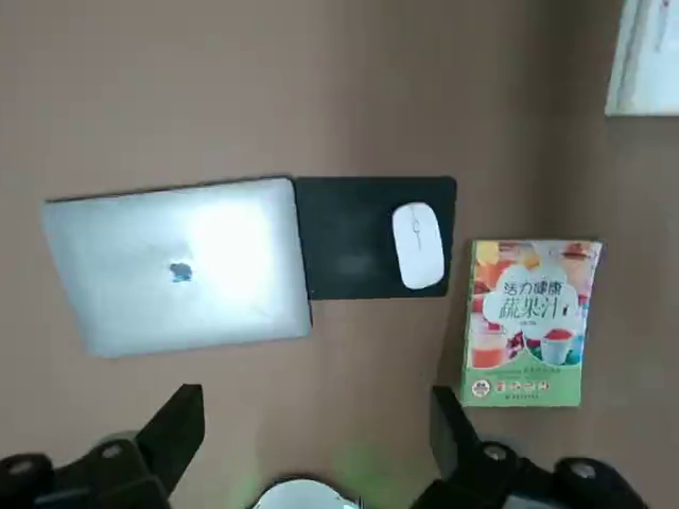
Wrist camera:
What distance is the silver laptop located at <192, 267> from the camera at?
~51.6 centimetres.
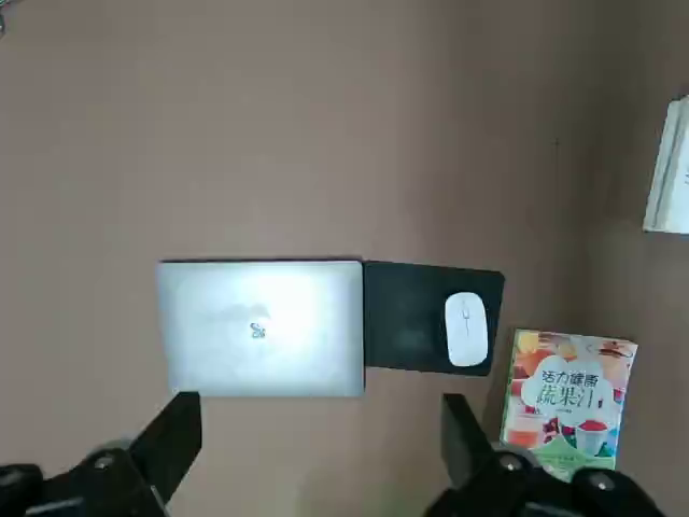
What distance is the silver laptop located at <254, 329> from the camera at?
~61.9 centimetres.
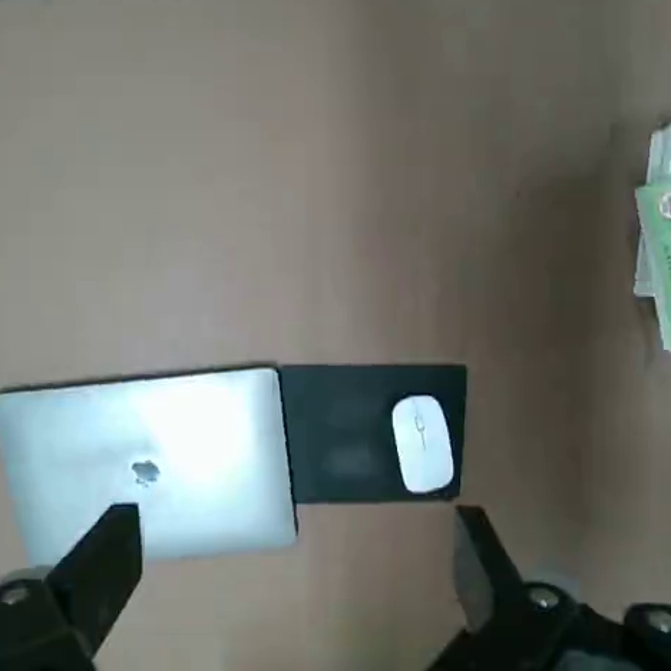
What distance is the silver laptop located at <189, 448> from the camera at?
~59.9 centimetres.
